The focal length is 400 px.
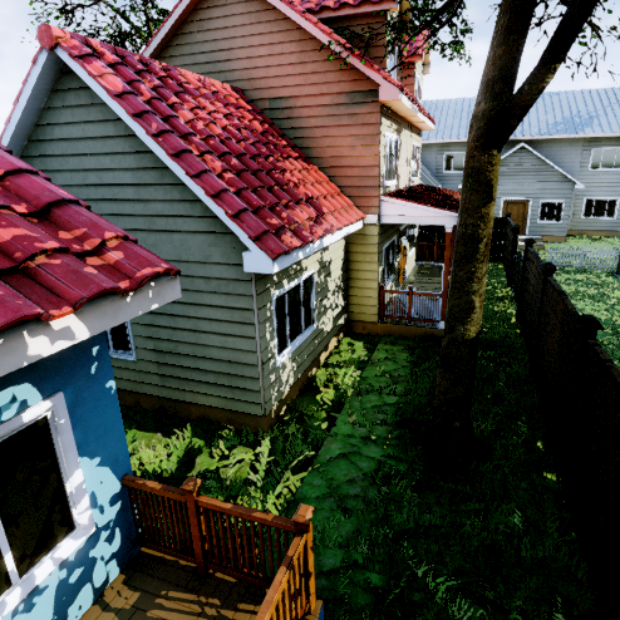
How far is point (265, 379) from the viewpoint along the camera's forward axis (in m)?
7.16

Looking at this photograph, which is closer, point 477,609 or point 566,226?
point 477,609

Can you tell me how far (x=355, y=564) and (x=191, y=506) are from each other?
2308 millimetres

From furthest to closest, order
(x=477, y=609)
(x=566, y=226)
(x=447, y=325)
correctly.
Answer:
1. (x=566, y=226)
2. (x=447, y=325)
3. (x=477, y=609)

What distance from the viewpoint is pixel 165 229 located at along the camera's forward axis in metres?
6.82

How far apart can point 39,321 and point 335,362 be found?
25.8 ft

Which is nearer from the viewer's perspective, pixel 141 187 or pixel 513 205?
pixel 141 187

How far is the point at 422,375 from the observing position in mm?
8978

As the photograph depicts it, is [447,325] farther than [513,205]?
No

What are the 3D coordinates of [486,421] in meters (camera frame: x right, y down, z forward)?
(3.30, 2.06, 7.40)

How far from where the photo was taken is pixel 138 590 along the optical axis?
13.2 feet

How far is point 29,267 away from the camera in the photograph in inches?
109

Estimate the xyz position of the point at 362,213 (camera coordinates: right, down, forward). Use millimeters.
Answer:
(1355, -2489, 10191)

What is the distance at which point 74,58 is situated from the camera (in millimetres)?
6058

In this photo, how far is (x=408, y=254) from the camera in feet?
51.7

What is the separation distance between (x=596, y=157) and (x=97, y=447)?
30186 millimetres

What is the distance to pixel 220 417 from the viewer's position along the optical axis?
7754mm

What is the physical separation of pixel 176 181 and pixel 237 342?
110 inches

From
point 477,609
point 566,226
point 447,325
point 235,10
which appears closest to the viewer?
point 477,609

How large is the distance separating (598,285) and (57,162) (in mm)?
18245

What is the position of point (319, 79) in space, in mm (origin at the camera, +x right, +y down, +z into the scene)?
(243, -5760, 9771)

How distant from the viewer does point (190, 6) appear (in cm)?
1028

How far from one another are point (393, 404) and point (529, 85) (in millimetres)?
5857
